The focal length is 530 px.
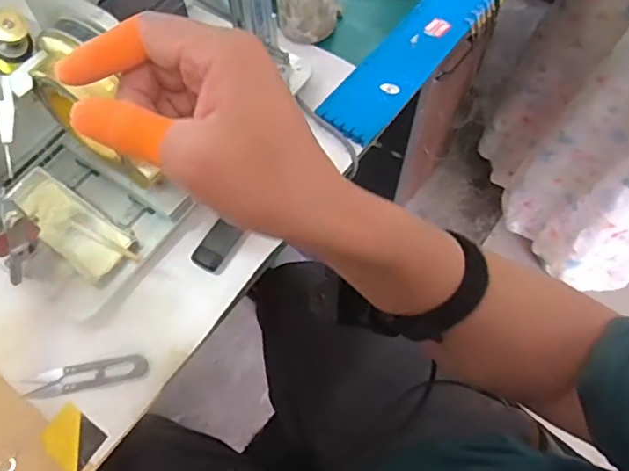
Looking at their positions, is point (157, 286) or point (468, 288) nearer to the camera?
point (468, 288)

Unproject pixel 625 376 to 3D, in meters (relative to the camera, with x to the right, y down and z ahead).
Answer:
(0.182, 0.083, 0.323)

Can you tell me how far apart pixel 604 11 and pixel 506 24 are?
80.1cm

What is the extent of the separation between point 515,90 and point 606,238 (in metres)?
0.325

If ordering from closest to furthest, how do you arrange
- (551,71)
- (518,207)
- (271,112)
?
(271,112) → (551,71) → (518,207)

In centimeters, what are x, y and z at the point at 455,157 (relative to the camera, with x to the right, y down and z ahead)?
(34.6, -19.2, 133.4)

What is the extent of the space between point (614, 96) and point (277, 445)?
0.669 m

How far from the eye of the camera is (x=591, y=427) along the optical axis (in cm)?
34.8

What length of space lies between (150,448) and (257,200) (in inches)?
19.40

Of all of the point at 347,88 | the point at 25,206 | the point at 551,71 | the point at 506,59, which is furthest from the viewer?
the point at 506,59

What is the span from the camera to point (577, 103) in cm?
84.0

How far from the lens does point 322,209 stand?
0.783 ft

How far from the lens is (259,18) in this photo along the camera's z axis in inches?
20.48

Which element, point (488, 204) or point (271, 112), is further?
point (488, 204)

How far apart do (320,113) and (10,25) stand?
30.0 centimetres

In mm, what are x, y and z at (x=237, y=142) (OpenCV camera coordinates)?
(-32, -39, 224)

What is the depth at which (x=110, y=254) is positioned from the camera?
0.452 metres

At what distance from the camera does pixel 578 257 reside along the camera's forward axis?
970 millimetres

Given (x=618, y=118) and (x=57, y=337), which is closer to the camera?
(x=57, y=337)

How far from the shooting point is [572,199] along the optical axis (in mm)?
989

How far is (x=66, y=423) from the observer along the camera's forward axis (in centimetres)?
41.7

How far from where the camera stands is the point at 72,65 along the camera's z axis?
0.252 m

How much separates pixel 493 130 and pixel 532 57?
207 millimetres
